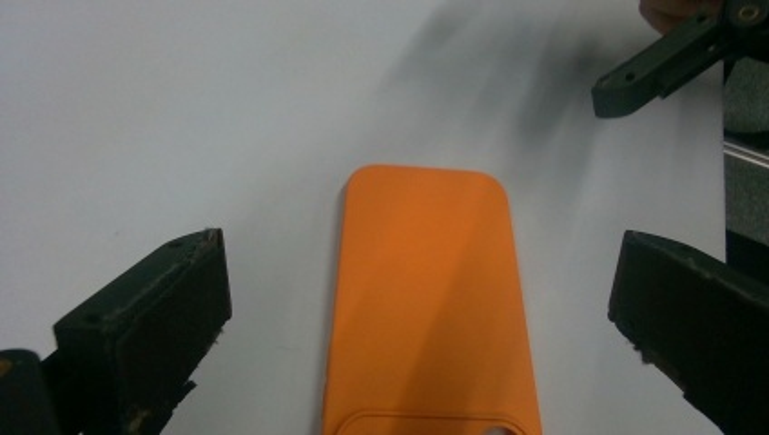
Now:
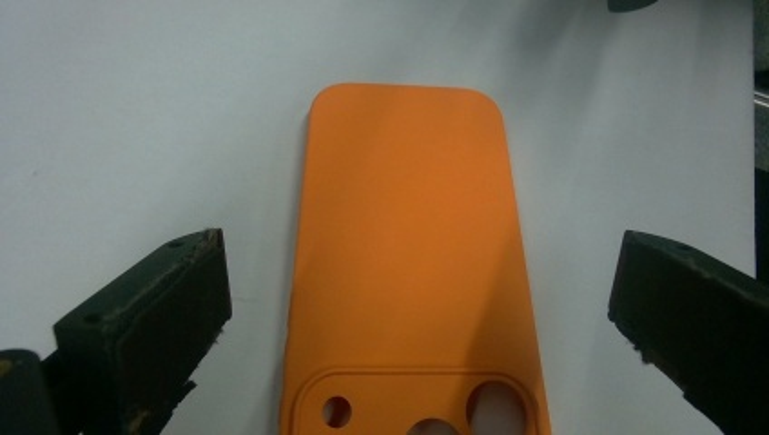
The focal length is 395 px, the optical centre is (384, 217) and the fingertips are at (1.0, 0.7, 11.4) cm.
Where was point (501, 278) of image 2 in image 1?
[506, 335]
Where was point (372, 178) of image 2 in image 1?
[398, 245]
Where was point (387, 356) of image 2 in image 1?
[410, 401]
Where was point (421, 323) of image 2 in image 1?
[439, 374]
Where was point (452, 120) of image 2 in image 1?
[464, 198]
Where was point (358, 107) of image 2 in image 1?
[386, 185]
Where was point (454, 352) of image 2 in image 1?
[467, 400]
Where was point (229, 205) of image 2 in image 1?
[277, 267]
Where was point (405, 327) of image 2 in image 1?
[425, 376]
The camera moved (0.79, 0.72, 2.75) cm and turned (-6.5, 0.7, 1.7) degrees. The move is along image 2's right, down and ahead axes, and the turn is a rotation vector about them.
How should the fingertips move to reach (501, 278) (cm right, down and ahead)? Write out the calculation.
Match in image 1: (506, 335)
Lens distortion: small
Corrected for the turn = (506, 335) rotated by (6.5, -0.7, -1.7) degrees = (500, 284)
Parallax in y = 284 - 278 = 6 px, too small to triangulate
Depth by eye ~ 12.4 cm
Right of the camera = (x - centre x) * depth / focal length = (501 - 384) * 12.4 / 395 = 3.7 cm
Down from the camera = (y - centre y) * depth / focal length = (278 - 217) * 12.4 / 395 = 1.9 cm
From the fingertips = (right, down, depth) - fingertips = (3.7, 1.9, 12.4) - (1.0, 0.7, 11.4) = (2.7, 1.2, 1.0) cm
Between the fingers? maybe
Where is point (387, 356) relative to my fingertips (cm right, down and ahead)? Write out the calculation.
Match in image 1: (410, 401)
Lens distortion: small
Corrected for the turn = (410, 401) rotated by (6.5, -0.7, -1.7) degrees = (409, 348)
Parallax in x = 409 - 387 = 22 px
Pixels from centre = 409 - 384 = 25 px
Depth = (focal length * move right - pixels from centre * move ahead) / parallax = (395 * 0.79 - 25 * 2.75) / 22 = (312.05 - 68.75) / 22 = 243.3 / 22 = 11.1 cm
Right of the camera = (x - centre x) * depth / focal length = (387 - 384) * 11.1 / 395 = 0.1 cm
Down from the camera = (y - centre y) * depth / focal length = (356 - 217) * 11.1 / 395 = 3.9 cm
From the fingertips = (right, down, depth) - fingertips = (0.1, 3.9, 11.1) - (1.0, 0.7, 11.4) = (-0.9, 3.2, -0.3) cm
Between the fingers? no
